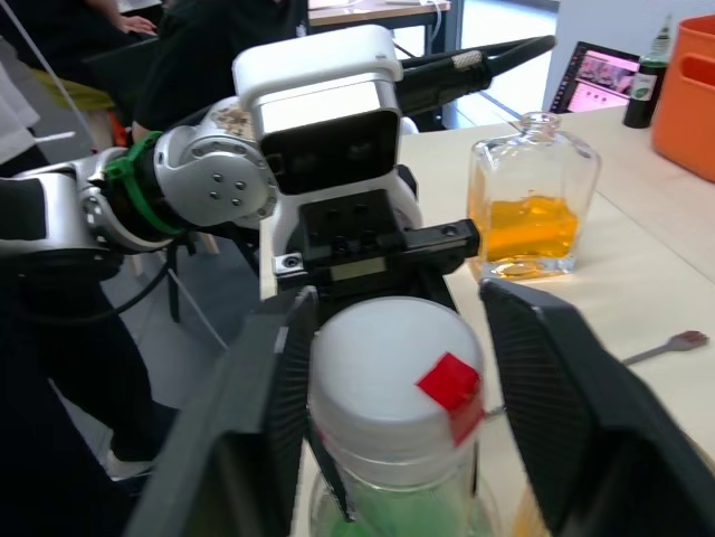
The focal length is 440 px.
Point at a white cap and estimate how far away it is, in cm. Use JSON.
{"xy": [398, 363], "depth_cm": 9.1}
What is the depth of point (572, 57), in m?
1.048
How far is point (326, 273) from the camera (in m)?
0.151
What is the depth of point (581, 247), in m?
0.437
